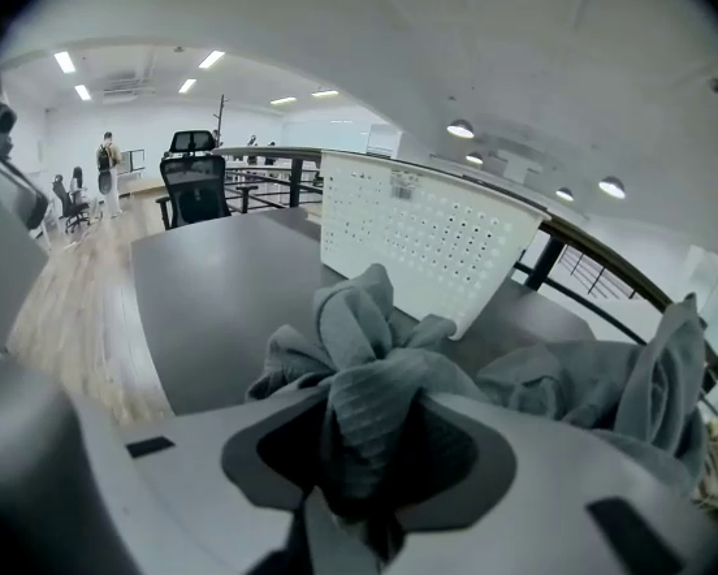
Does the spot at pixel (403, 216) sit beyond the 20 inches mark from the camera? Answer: no
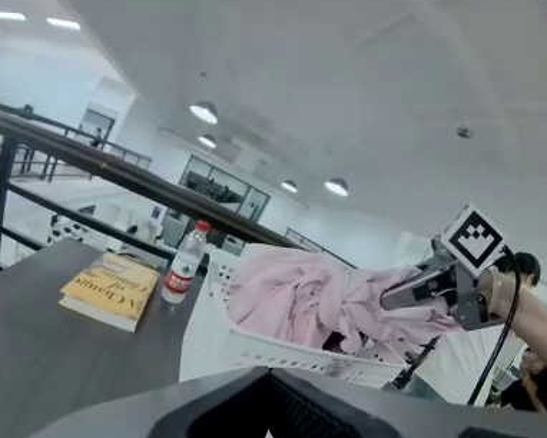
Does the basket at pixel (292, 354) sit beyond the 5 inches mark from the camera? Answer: yes
